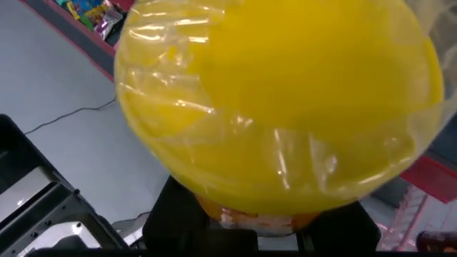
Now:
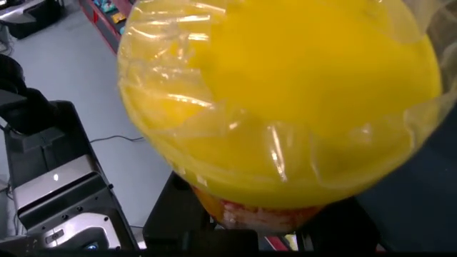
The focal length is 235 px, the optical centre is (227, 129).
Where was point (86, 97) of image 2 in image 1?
[38, 78]
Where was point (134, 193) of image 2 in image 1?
[112, 154]
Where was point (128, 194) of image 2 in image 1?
[106, 156]
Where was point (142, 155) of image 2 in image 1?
[110, 120]
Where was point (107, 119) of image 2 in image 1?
[67, 95]
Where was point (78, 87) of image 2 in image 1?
[26, 70]
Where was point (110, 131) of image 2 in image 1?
[73, 106]
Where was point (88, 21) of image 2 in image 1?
out of view
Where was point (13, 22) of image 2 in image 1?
out of view
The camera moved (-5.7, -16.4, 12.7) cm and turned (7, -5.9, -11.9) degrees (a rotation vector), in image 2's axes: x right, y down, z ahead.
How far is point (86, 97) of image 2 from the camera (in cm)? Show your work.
Match in image 1: (38, 78)
Lens distortion: small
Without the rotation = (38, 78) rotated by (-7, 5.9, 11.9) degrees = (89, 78)
Disparity in y = 78 - 97 = -19 px
Pixels from centre = 78 - 129 = -51 px
Depth = (focal length * move down - pixels from centre * move ahead) / disparity = (235 * (-16.4) - (-51) * 12.7) / (-19) = (-3854 - (-647.7)) / (-19) = -3206.3 / (-19) = 168.8 cm
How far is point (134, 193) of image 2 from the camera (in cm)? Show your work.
Match in image 1: (112, 154)
Lens distortion: small
Without the rotation = (112, 154) rotated by (-7, 5.9, 11.9) degrees = (134, 160)
Disparity in y = 160 - 193 = -33 px
Pixels from centre = 160 - 129 = 31 px
Depth = (focal length * move down - pixels from centre * move ahead) / disparity = (235 * (-16.4) - 31 * 12.7) / (-33) = (-3854 - 393.7) / (-33) = -4247.7 / (-33) = 128.7 cm
